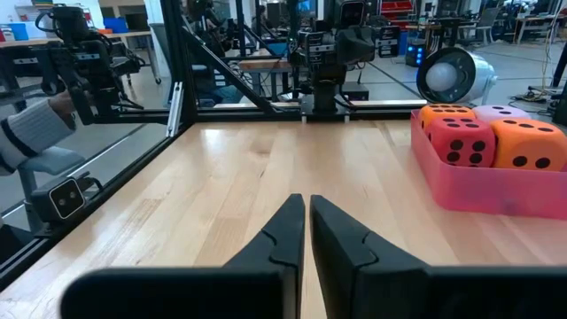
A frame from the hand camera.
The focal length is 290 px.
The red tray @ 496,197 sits 13.8 in from the camera.
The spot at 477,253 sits 11.9 in from the camera.
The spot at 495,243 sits 12.4 in from the camera.
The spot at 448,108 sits 19.7 in from the camera.
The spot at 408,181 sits 17.5 in from the camera.
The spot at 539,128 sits 15.6 in from the camera.
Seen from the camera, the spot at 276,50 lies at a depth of 87.4 in.
